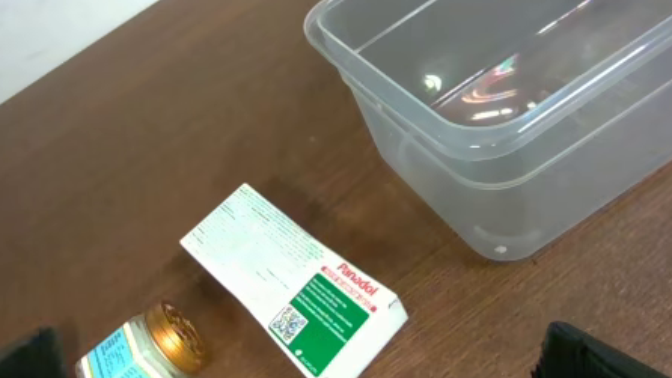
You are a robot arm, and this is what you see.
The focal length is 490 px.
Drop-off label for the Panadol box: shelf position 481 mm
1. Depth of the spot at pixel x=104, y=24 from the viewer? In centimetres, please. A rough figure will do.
55 cm
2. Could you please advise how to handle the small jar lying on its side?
Grip it gently but securely around its body, as it could roll or break if dropped.
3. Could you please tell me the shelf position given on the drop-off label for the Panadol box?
481 mm
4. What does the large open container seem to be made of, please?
It seems to be made of clear plastic.
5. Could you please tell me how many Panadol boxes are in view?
There is one Panadol box in view.
